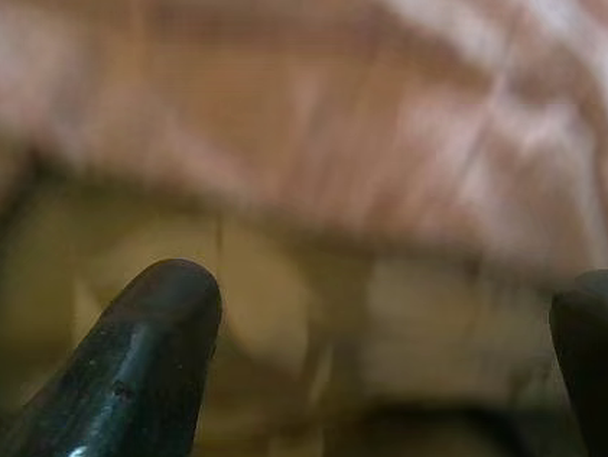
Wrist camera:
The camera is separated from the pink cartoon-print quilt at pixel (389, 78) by 15.6 centimetres.
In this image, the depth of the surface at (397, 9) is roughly 15.6 centimetres.
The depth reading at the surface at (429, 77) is 15.4 centimetres.
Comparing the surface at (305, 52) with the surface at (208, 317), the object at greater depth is the surface at (305, 52).
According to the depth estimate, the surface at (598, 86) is 14.9 centimetres from the camera.
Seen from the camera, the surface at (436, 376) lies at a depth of 19.2 centimetres.
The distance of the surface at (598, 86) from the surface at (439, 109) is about 4.2 centimetres.
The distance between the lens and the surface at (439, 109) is 15.3 centimetres.
